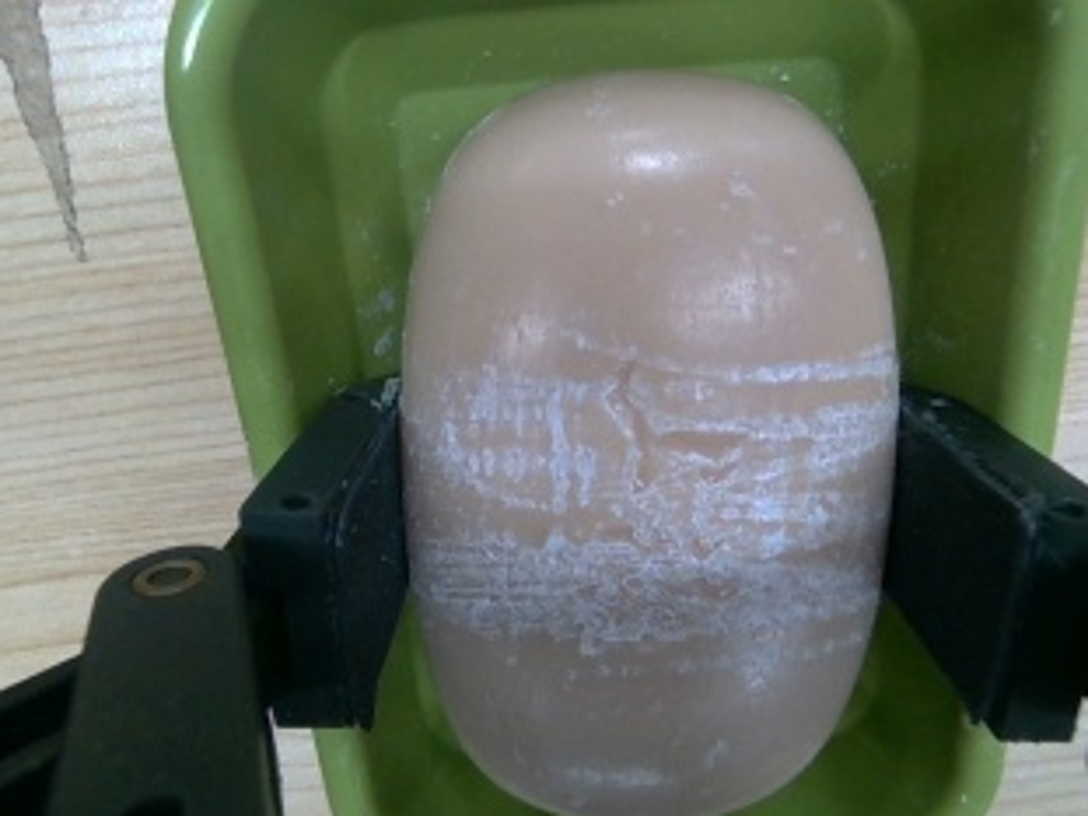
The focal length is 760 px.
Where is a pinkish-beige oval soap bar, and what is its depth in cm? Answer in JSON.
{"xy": [648, 408], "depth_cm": 6.9}
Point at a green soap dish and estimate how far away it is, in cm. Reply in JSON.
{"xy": [330, 92], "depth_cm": 9.6}
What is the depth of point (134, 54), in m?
0.107
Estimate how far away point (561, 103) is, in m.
0.069
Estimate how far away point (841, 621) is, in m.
0.078
